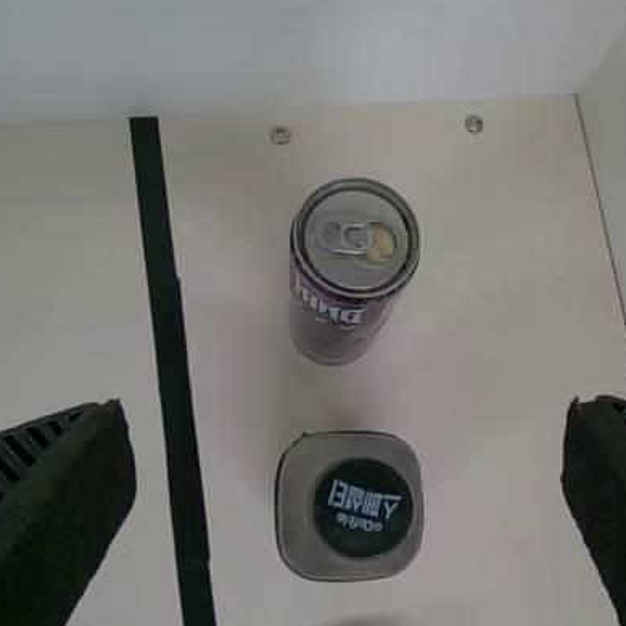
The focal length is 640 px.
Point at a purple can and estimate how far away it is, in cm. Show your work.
Location: (354, 243)
Endpoints: (292, 271), (414, 271)
Apparent span = 414 - 292 = 122 px
True span ~ 5.3 cm
Depth = focal length * true span / apparent span = 640 * 5.3 / 122 = 27.8 cm
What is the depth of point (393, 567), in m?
0.276
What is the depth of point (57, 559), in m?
0.087
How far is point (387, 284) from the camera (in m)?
0.272
